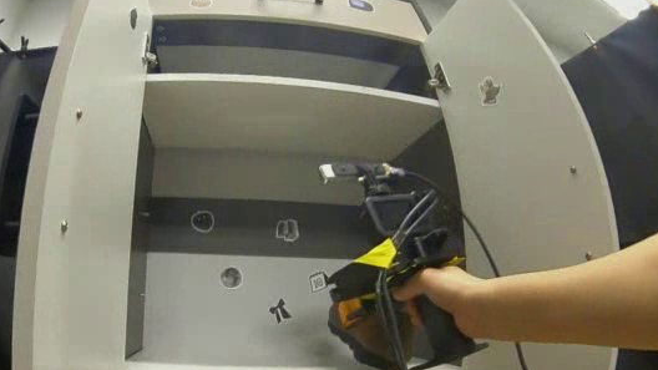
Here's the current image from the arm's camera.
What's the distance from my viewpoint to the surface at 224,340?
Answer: 645 mm
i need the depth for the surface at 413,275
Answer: 379 mm
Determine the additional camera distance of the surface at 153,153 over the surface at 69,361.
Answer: 505 mm
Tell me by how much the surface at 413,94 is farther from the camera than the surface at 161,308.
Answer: 126 mm
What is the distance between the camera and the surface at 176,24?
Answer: 635 mm
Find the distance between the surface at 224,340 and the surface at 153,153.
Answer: 421 mm
